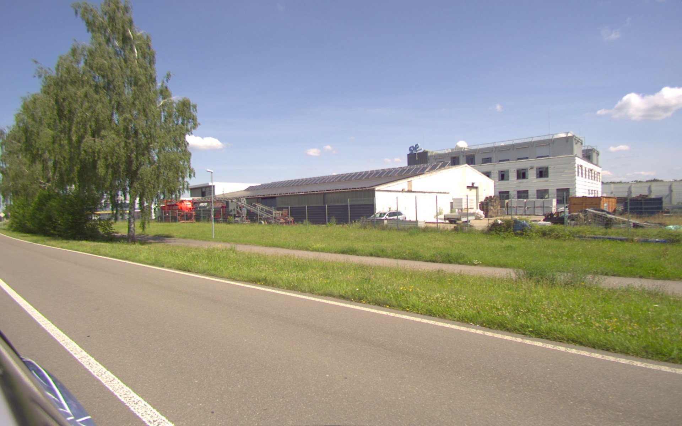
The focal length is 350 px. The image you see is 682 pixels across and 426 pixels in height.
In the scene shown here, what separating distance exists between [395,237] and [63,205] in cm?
2472

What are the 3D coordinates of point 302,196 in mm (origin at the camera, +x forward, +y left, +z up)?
(39224, 3712, 1694)

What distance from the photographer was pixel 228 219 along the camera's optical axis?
134 feet

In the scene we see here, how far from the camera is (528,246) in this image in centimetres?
1677

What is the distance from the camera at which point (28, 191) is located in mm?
37376

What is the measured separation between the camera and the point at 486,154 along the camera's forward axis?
65.7 m

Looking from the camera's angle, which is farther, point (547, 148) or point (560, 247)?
point (547, 148)

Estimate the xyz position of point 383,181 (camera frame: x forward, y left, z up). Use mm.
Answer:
(38541, -5135, 3217)

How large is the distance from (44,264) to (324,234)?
54.7 feet

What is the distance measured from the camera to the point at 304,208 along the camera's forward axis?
39.1 metres

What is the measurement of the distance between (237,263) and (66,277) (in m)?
4.44

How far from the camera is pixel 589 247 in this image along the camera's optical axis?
14.5 metres

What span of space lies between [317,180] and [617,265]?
44.7 metres

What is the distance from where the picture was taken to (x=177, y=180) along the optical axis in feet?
74.6

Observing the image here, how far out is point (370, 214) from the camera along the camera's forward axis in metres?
26.5

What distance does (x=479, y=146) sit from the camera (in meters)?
67.0

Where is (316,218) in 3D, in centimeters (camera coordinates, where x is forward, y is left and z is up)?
(3777, 203, -71)

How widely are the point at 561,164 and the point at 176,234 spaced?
5769 cm

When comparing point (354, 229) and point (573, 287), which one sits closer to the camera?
point (573, 287)

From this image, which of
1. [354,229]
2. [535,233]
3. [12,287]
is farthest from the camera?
[354,229]

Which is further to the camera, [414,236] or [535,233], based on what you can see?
[414,236]

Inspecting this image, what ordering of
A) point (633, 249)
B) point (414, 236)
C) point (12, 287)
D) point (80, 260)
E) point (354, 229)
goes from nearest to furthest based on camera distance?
point (12, 287) → point (80, 260) → point (633, 249) → point (414, 236) → point (354, 229)

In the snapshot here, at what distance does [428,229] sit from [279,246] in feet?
32.0
